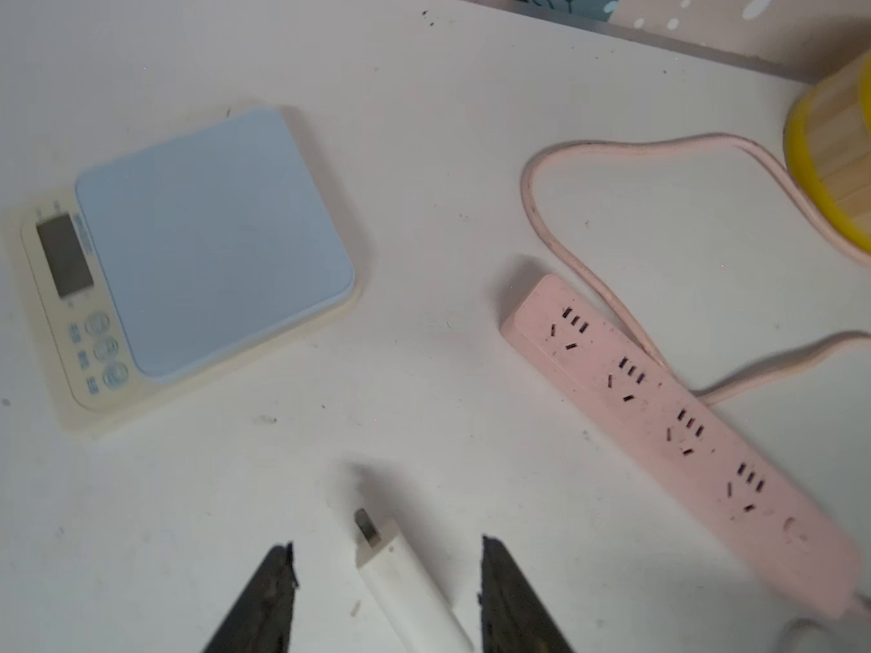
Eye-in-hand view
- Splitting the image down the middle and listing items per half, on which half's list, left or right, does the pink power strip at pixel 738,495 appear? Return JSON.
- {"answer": "right"}
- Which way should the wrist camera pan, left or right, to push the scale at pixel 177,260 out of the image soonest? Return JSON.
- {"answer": "right"}
